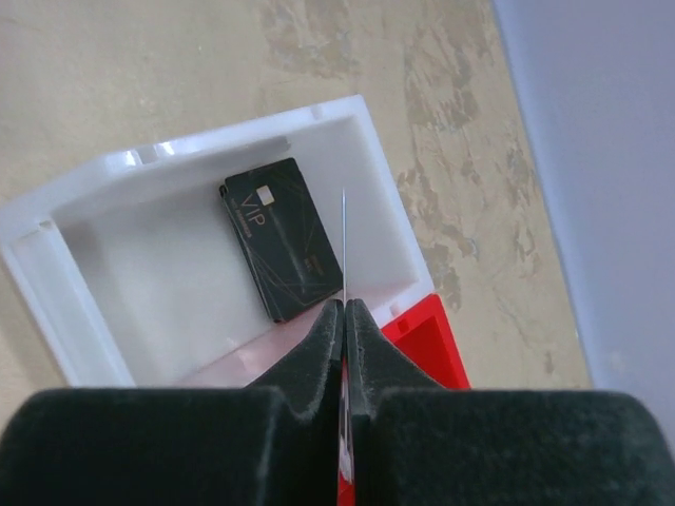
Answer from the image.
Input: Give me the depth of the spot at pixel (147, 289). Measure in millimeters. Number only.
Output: 249
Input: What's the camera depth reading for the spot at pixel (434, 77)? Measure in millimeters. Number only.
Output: 415
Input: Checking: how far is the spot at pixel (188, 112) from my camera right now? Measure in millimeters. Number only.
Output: 277
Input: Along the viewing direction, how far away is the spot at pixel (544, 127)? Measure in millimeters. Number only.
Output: 509
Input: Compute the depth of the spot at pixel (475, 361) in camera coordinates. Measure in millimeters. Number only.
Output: 397
